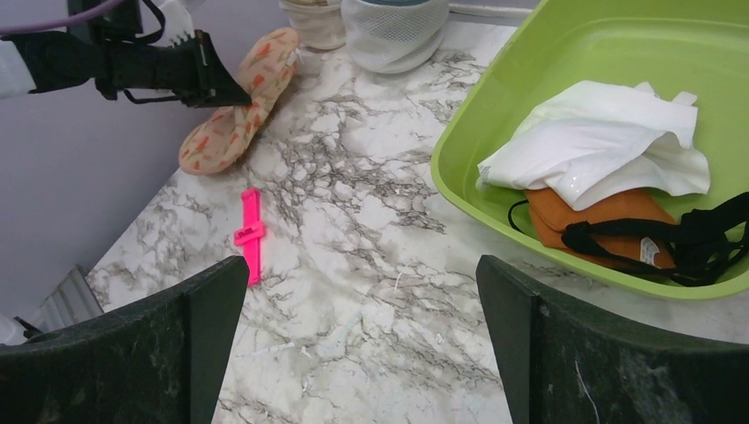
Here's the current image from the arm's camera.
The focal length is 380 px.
### Left of the end effector or right of it, where's the pink strap located at [248, 236]?
A: right
B: left
B: left

### Is the gripper going to be short of the pink strap located at [248, 236] even after moving 15 cm in the direction it points?
A: No
B: Yes
B: Yes

